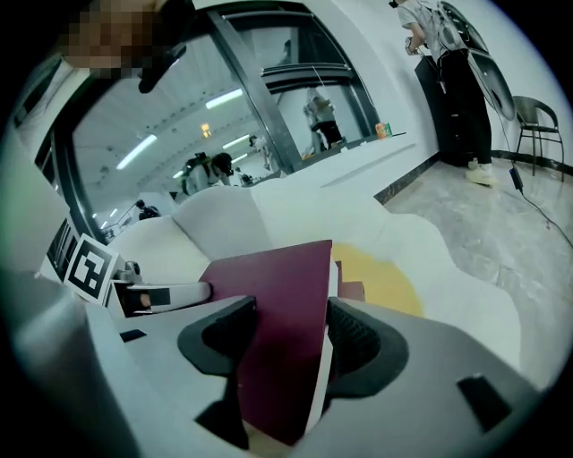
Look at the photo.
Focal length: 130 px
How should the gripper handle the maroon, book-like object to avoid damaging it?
Grip it firmly but gently, without bending it
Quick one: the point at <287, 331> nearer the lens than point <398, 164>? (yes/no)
Yes
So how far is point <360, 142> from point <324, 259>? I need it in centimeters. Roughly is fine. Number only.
127
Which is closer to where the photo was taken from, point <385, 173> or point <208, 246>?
point <208, 246>
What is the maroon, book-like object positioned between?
The two black gripper fingertips
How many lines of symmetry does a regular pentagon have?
Five
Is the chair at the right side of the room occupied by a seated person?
No, it is empty
